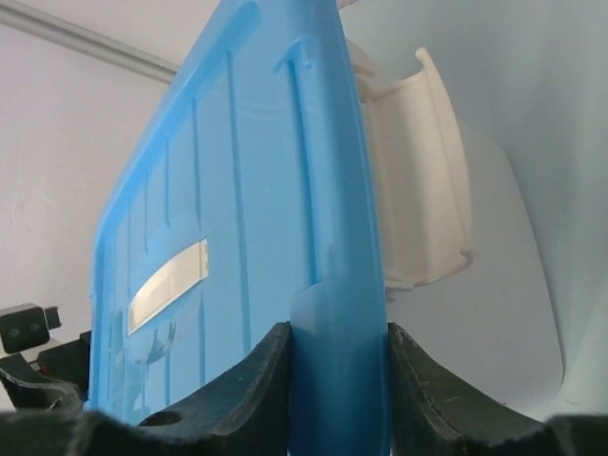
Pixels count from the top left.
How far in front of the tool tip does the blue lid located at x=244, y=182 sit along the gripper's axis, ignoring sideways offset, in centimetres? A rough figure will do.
Around 6 cm forward.
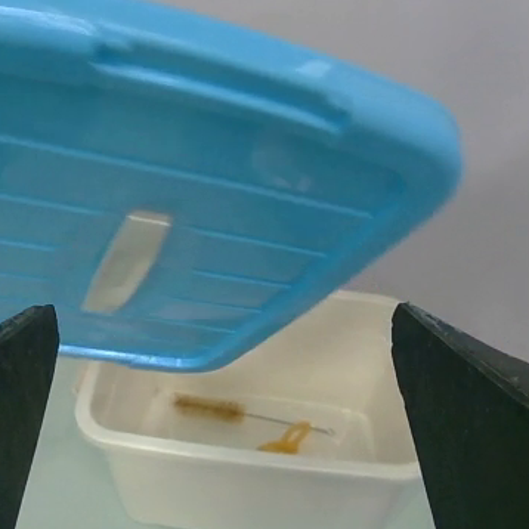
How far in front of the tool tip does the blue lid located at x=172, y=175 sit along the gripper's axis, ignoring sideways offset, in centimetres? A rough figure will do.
Around 9 cm forward.
